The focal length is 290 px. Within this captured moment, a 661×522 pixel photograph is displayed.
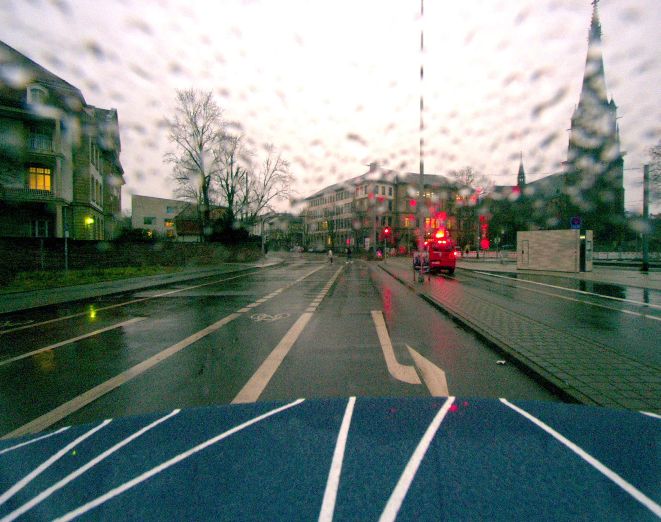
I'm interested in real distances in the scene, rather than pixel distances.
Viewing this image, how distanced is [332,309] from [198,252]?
85.2 feet

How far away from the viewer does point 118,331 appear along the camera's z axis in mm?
6859

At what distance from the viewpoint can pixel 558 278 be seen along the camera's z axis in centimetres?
1514

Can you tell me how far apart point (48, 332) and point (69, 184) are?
34368 millimetres

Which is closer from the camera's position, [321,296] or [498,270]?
[321,296]

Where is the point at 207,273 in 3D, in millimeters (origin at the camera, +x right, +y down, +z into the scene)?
(-8328, 805, 21123)

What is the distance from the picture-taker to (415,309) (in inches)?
307

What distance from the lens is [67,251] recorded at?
22948mm

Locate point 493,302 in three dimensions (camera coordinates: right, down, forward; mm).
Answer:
(4925, 1240, 8455)

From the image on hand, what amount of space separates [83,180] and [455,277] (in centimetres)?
3843

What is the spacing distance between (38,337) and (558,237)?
78.8ft

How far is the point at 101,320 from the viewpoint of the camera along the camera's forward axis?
8198 millimetres

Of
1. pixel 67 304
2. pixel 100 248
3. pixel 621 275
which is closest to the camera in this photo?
pixel 67 304

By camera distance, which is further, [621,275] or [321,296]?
[621,275]

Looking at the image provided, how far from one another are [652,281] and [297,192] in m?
32.2

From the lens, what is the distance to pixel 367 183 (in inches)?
3060

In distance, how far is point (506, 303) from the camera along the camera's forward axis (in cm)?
812

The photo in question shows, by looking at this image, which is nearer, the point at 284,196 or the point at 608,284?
the point at 608,284

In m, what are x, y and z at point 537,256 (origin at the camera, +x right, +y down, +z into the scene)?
(14.36, -0.29, 19.07)

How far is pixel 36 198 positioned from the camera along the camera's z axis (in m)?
29.3

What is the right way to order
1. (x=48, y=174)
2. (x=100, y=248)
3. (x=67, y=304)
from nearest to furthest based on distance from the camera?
1. (x=67, y=304)
2. (x=100, y=248)
3. (x=48, y=174)

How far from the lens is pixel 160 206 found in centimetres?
8183

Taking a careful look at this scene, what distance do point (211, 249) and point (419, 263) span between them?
25.7 m
